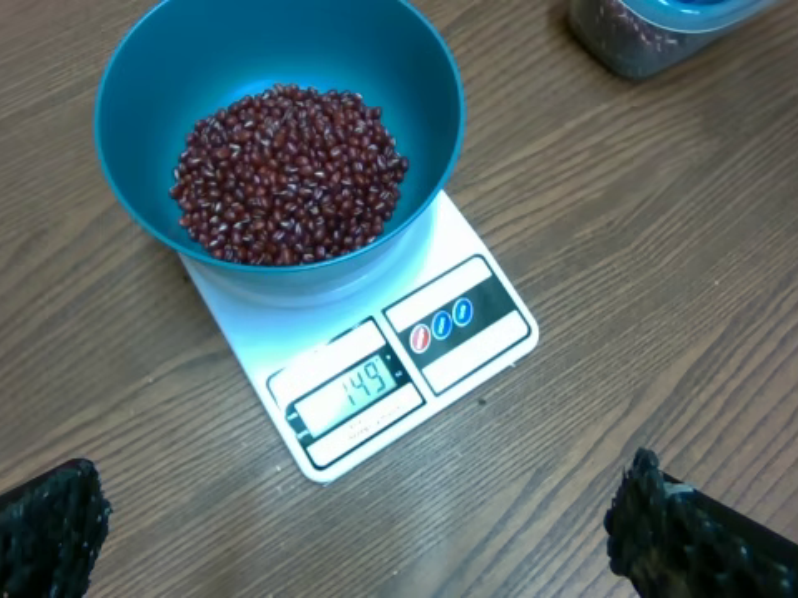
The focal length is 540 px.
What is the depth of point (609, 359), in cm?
31.5
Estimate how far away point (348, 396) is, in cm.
28.8
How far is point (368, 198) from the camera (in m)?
0.288
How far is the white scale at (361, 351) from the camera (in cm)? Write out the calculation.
Real size: about 15.1 cm
Opposite edges: (248, 374), (479, 238)
Size in pixels = sqrt((479 - 248)^2 + (374 - 238)^2) = 268 px
Depth = focal length * real size / size in pixels = 540 * 15.1 / 268 = 30.4 cm
